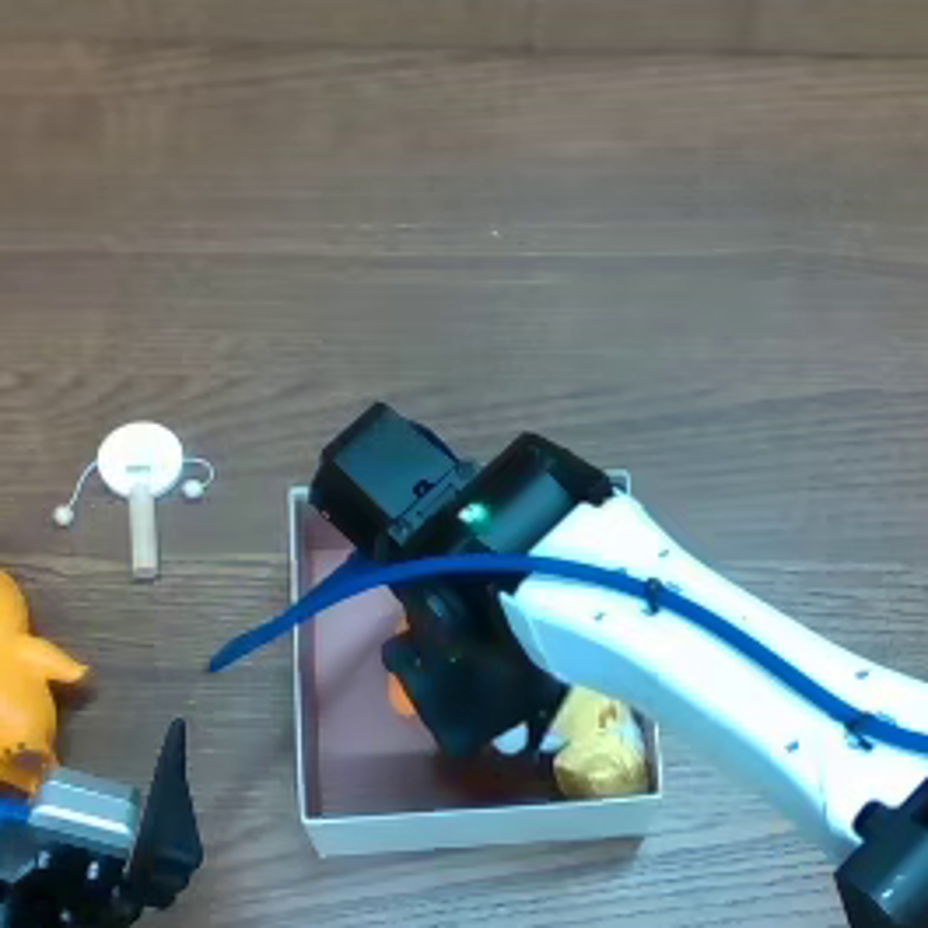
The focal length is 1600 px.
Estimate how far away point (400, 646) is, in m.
0.784
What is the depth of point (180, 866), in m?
0.713
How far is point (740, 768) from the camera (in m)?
0.548
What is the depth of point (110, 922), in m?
0.715
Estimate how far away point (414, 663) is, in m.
0.782
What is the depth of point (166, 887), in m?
0.725
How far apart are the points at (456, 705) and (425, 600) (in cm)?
17.2
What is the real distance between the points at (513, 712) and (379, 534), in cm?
12.9
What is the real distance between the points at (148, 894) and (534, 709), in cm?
20.1
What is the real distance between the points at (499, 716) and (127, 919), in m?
0.197
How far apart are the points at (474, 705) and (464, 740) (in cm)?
1.8
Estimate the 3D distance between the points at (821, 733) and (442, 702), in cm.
30.4
